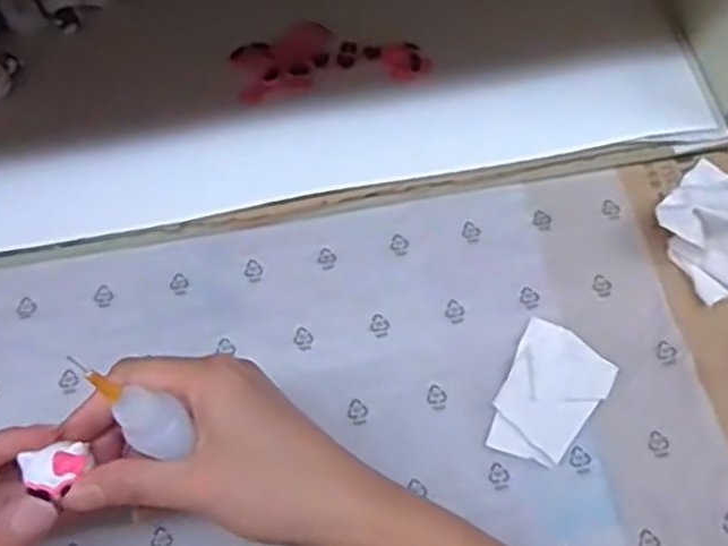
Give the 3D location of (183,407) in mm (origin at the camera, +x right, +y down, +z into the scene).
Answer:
(-66, 50, 300)

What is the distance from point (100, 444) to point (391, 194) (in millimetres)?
198

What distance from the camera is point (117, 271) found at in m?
0.423

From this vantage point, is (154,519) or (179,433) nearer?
(179,433)

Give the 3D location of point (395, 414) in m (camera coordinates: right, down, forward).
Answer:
(0.015, 0.068, 0.393)

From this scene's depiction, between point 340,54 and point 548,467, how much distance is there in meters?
0.248

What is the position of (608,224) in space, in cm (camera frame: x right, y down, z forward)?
(13.1, -2.6, 43.9)

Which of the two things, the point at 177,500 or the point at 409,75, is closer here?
the point at 177,500

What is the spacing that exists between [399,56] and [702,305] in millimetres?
209

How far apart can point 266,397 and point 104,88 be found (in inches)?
10.04

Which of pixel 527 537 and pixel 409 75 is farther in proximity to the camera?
pixel 409 75

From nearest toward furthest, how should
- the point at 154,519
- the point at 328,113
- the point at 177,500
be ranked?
the point at 177,500, the point at 154,519, the point at 328,113

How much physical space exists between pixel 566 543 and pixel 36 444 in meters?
0.231

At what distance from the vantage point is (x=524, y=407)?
0.390 m

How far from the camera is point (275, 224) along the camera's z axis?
0.430m

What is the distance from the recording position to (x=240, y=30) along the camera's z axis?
0.500 metres

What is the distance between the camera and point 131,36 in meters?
0.480

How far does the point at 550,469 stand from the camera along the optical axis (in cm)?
37.9

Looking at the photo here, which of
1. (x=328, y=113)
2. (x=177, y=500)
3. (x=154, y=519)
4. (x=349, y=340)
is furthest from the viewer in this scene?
(x=328, y=113)

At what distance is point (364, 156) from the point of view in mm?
454

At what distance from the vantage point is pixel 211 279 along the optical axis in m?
0.422

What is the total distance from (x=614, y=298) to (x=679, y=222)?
0.163ft

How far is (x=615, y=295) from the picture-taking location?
0.422 m
